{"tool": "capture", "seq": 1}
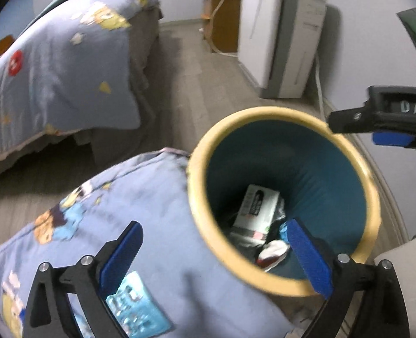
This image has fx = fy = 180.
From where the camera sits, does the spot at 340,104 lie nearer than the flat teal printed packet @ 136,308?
no
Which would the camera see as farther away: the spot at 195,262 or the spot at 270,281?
spot at 195,262
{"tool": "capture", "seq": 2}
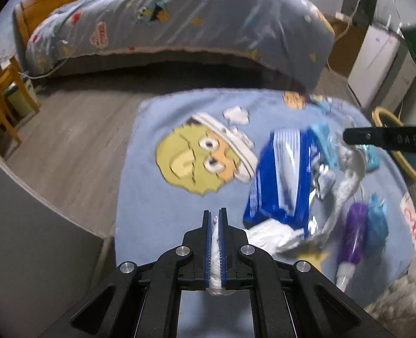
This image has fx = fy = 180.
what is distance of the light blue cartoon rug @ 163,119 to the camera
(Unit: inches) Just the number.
10.9
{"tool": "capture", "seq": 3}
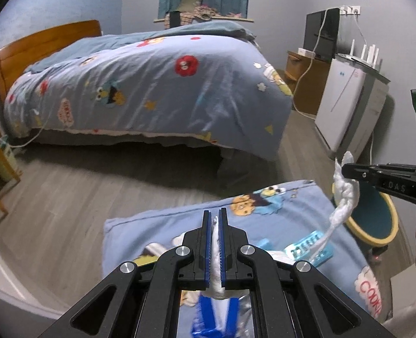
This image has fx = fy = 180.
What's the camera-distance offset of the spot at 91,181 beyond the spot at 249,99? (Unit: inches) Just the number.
8.5
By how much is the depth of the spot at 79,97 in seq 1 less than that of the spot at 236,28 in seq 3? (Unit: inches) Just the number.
9.0
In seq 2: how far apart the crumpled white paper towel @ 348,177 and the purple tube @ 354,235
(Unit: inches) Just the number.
3.0
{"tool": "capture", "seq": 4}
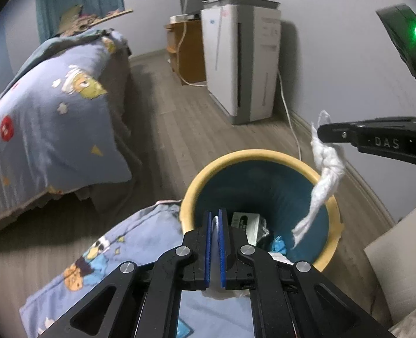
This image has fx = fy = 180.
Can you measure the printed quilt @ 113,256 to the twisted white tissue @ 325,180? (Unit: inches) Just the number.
12.4
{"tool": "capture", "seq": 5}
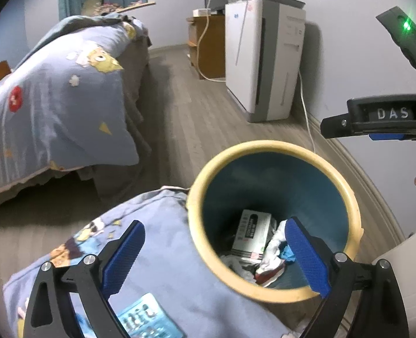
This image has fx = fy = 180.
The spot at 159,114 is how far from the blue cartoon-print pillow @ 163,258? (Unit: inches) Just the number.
32.3
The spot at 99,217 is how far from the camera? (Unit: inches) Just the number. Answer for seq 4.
21.8
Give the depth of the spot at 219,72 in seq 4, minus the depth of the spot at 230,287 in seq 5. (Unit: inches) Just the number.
23.8
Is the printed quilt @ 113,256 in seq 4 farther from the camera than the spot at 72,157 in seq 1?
no
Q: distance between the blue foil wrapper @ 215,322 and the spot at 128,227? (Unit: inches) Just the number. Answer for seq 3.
9.6
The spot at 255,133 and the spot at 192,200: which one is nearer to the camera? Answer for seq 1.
spot at 192,200
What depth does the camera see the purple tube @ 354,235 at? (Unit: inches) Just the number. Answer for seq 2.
6.0
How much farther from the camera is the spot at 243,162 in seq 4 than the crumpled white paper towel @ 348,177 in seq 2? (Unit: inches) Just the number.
7.6
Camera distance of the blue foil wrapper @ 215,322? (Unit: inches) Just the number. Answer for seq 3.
7.6
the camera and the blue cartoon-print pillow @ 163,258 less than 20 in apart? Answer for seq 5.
yes
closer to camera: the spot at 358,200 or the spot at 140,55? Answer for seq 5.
spot at 358,200
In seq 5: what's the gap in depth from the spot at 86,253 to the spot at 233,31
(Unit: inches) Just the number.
17.6
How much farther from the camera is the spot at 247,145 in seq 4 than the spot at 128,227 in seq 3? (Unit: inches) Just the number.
16.2
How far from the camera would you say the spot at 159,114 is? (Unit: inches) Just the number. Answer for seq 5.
35.1
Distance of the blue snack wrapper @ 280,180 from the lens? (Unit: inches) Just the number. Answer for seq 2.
7.6
